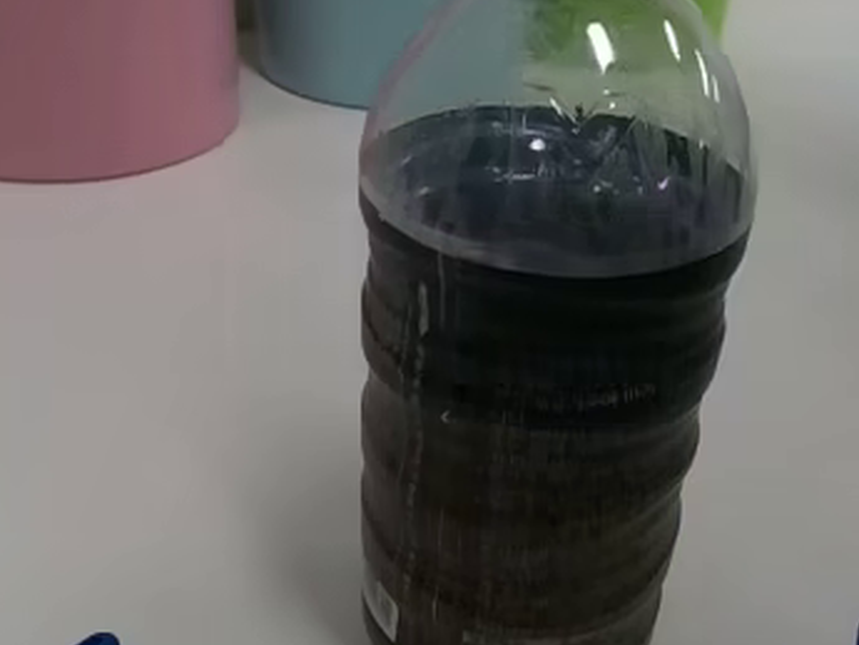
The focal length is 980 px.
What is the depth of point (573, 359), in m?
0.157
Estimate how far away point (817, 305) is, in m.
0.377
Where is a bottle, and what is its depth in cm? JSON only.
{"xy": [558, 210], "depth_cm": 14.5}
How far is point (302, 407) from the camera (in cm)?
30.5
